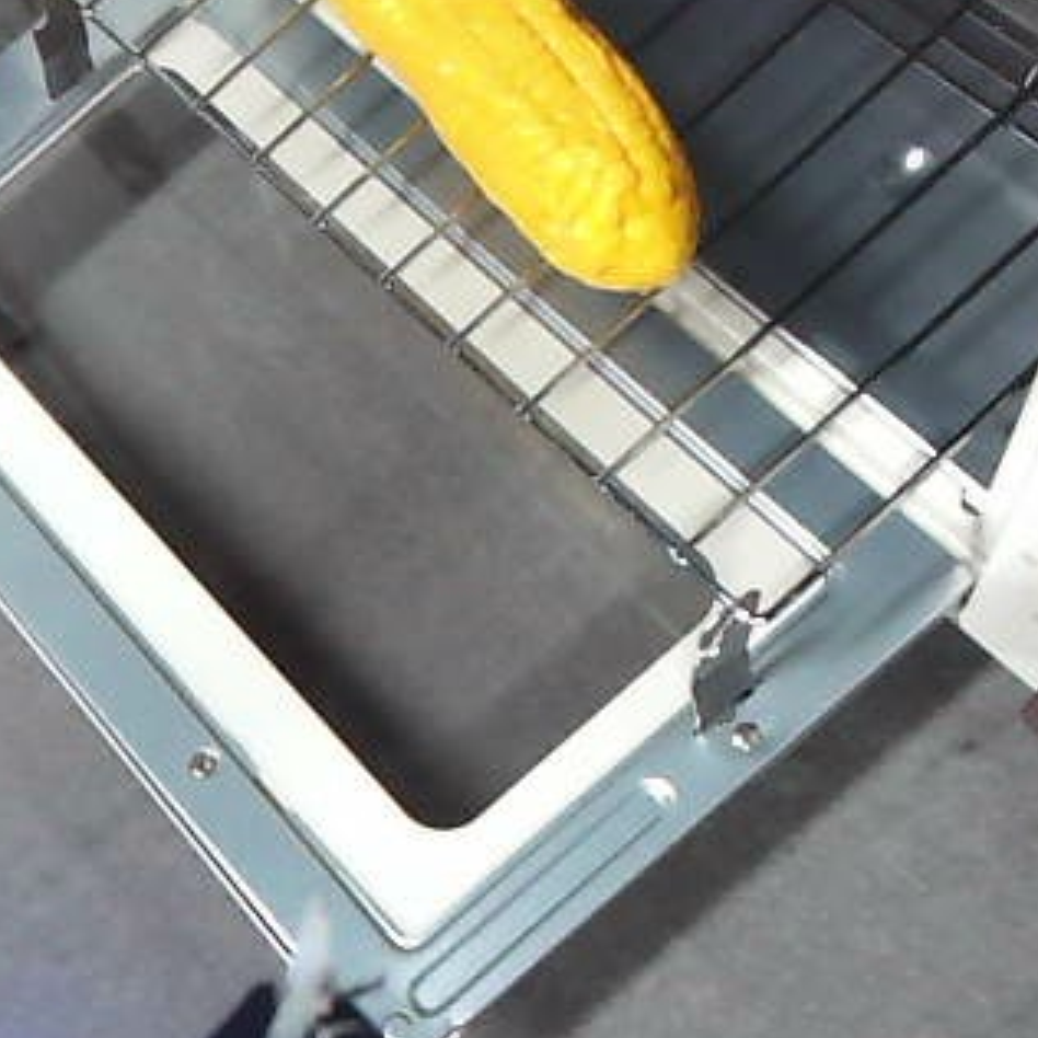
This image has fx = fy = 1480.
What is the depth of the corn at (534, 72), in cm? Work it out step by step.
Physical span: about 3.7 cm
Edge pixels: (446, 147), (592, 24)
Apparent span = sqrt((592 - 446)^2 + (147 - 24)^2) = 191 px
Depth = focal length * physical span / apparent span = 1480 * 3.7 / 191 = 28.7 cm
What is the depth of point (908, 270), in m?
0.377
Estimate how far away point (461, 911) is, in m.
0.325
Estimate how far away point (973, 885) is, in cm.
33.6
